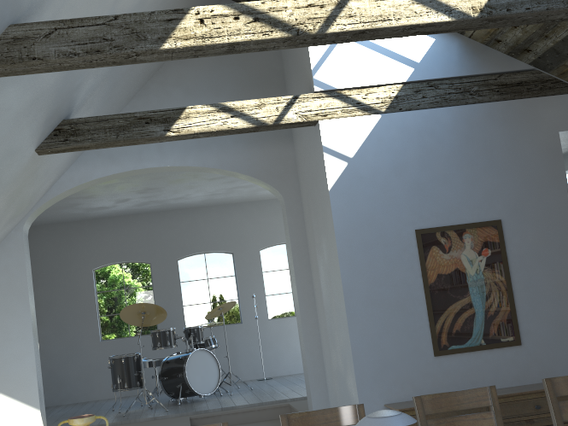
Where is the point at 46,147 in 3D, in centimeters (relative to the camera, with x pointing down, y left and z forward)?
(-54, 193, 605)

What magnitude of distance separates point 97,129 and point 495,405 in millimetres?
3734

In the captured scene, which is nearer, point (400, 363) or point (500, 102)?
point (400, 363)

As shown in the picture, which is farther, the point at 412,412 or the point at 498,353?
the point at 498,353

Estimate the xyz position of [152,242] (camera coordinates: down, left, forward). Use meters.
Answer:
(0.48, 2.18, 12.42)

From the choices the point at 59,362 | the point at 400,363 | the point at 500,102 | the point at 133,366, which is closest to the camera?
the point at 400,363

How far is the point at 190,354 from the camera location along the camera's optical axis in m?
9.93

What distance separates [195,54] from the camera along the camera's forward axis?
442cm

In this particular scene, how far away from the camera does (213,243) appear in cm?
1256

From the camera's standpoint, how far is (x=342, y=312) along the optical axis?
249 inches

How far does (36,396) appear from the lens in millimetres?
6939

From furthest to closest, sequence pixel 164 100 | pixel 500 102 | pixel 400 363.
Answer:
pixel 164 100, pixel 500 102, pixel 400 363

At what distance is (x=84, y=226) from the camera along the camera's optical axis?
12298mm

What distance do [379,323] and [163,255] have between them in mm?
6800

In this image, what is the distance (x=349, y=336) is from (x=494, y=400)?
204cm

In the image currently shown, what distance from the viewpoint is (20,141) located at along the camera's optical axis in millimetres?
5618

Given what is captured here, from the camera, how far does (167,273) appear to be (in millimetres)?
12382

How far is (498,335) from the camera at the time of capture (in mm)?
6331

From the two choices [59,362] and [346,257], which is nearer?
[346,257]

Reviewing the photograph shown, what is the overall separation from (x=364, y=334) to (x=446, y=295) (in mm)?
756

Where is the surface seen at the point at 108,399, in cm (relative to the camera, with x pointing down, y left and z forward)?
(299, 280, 1188)

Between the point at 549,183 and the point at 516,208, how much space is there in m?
0.37

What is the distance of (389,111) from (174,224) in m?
6.67
